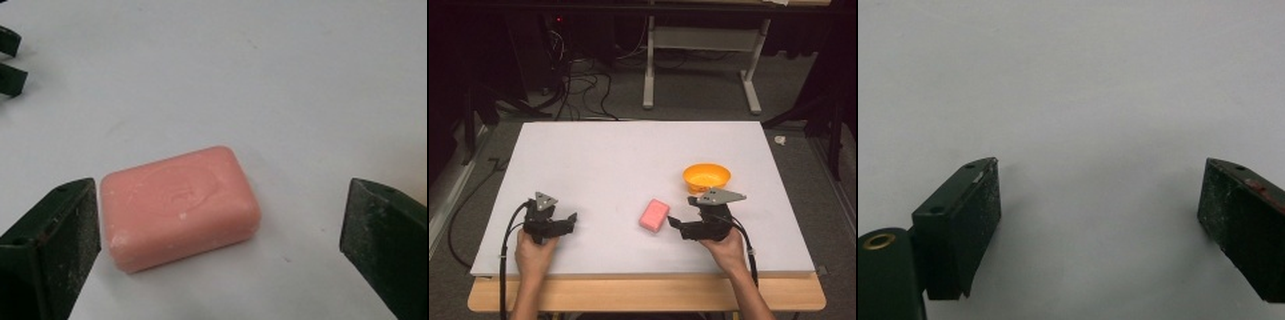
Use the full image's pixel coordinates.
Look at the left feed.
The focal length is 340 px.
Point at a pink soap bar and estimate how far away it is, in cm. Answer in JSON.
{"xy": [178, 207], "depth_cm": 16.6}
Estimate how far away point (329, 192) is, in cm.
19.8
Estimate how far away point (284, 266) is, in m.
0.17
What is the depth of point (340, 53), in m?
0.29
